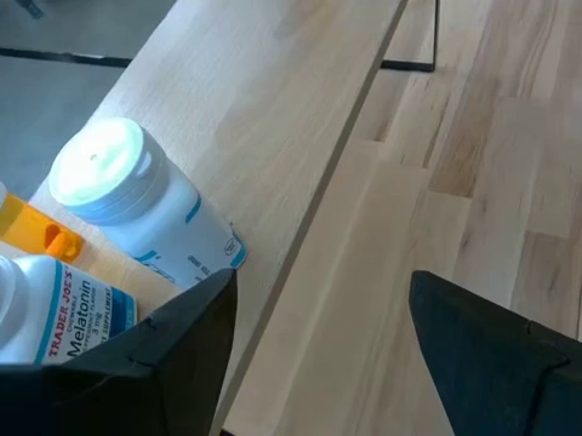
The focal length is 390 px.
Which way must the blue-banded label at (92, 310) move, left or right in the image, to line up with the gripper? Right
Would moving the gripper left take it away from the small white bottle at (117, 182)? No
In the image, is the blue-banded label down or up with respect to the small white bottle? Down
